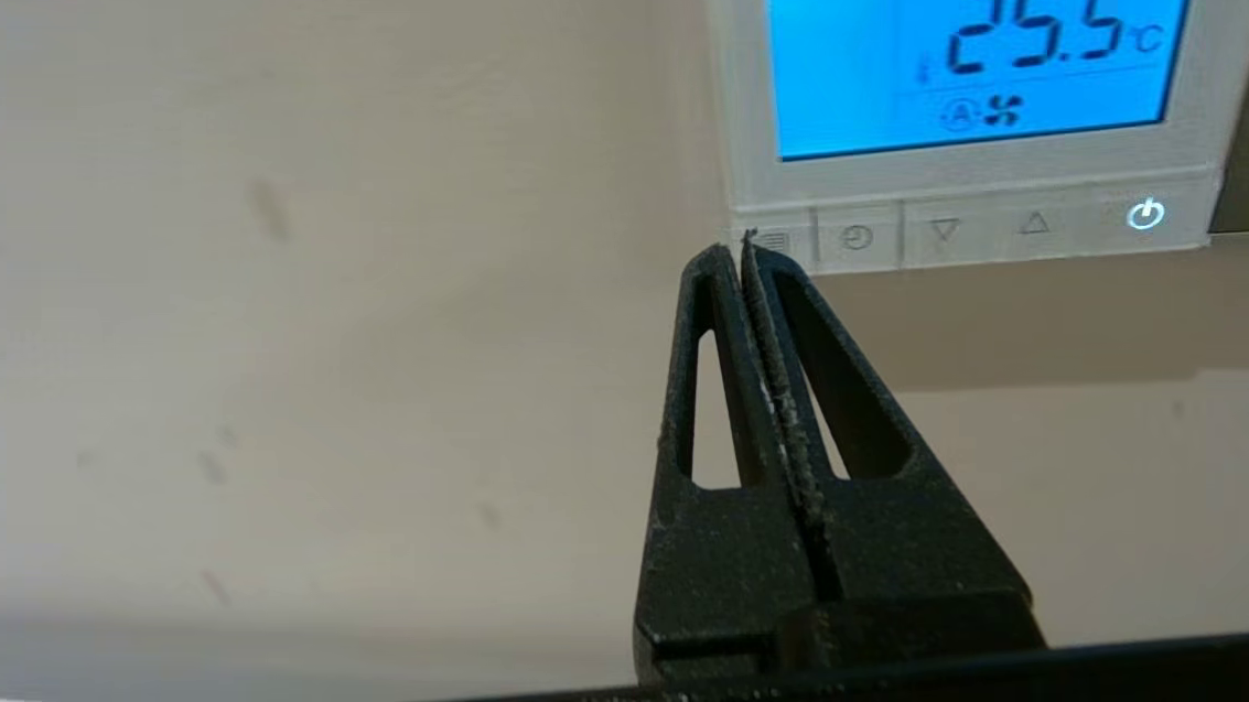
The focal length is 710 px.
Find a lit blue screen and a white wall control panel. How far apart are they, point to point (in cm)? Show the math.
Lit blue screen: pixel (873, 52), depth ~ 11.4 cm
White wall control panel: pixel (972, 171), depth ~ 12.1 cm
Gap across the image ~ 2.6 cm
Depth gap = 12.1 - 11.4 = 0.7 cm
Total distance = sqrt(gap across the image**2 + depth gap**2) = sqrt(2.6**2 + 0.7**2) = 2.7 cm
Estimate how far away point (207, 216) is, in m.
0.171
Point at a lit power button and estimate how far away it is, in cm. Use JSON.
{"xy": [1147, 214], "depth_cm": 11.9}
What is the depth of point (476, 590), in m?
0.229
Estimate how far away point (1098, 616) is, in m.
0.188
